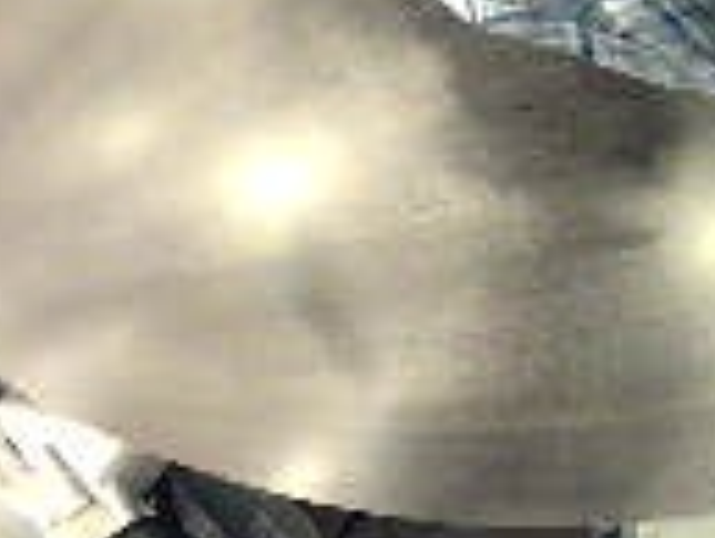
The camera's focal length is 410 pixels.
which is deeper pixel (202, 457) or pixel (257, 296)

Pixel (202, 457).

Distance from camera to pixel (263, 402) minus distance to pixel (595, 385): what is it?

Approximately 0.092 m.

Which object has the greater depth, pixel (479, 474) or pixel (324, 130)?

Pixel (479, 474).

